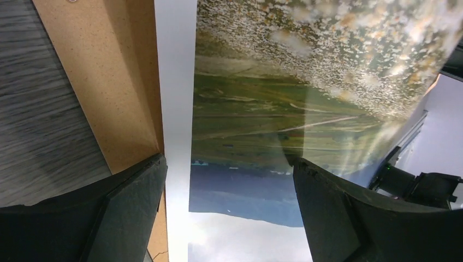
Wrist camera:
Input: How far from the camera would you say the sheet at (285, 105) is (m)?
Output: 0.137
Input: Tell me if the sheet at (285, 105) is further right than the fingers. (yes/no)
Output: Yes
